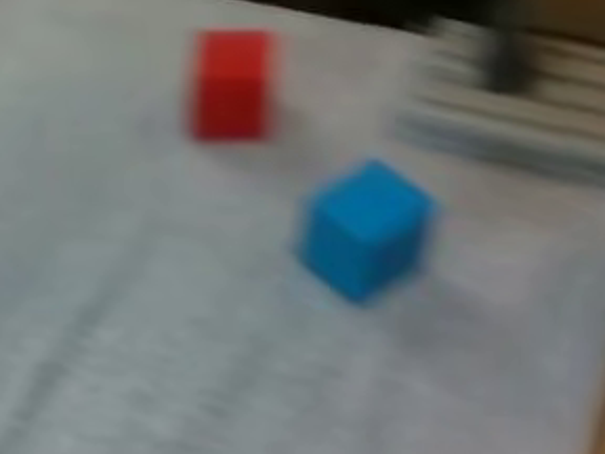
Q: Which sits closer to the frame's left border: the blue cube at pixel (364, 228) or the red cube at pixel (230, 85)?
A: the red cube
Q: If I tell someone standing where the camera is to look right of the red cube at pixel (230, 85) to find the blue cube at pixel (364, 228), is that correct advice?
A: yes
